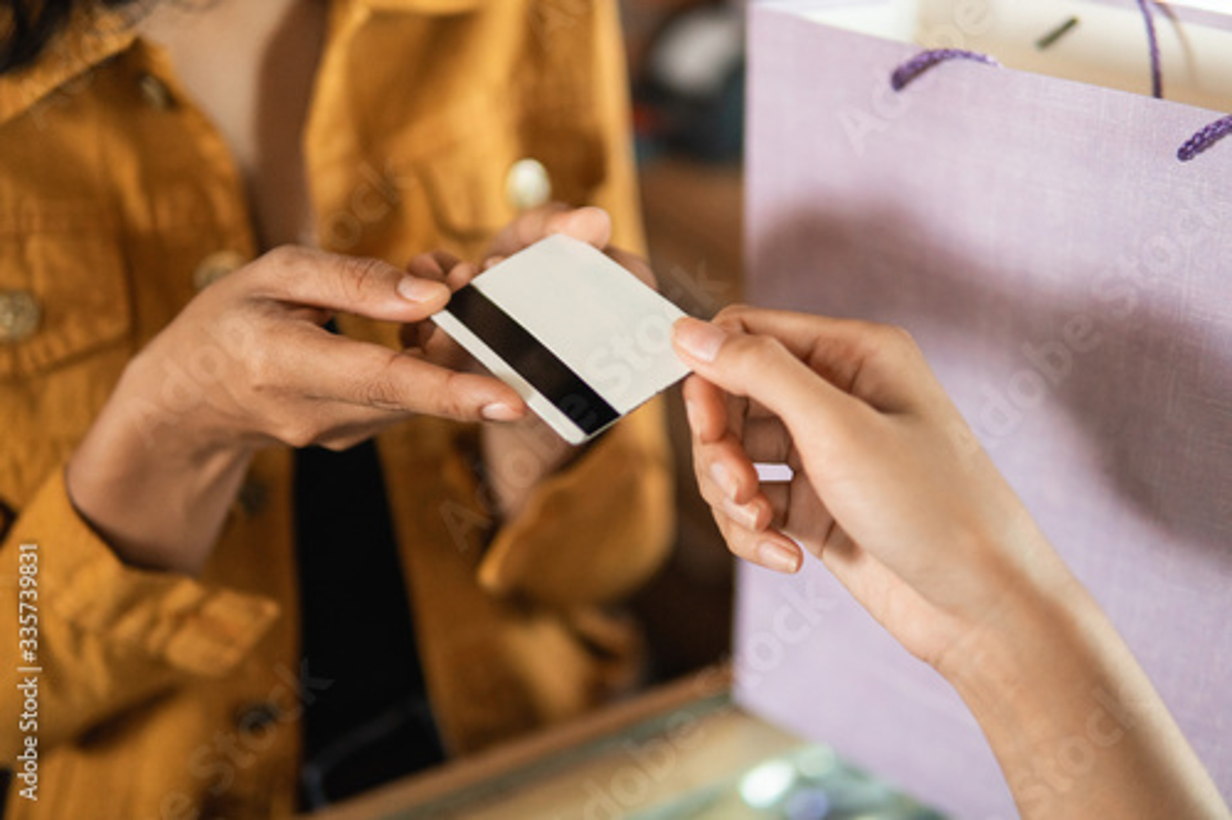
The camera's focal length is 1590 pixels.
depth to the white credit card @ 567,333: 557 millimetres
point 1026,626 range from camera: 549 millimetres
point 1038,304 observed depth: 590 millimetres
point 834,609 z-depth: 706 millimetres
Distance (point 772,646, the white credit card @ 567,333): 251 millimetres
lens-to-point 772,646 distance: 746 millimetres
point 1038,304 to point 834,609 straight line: 183 millimetres
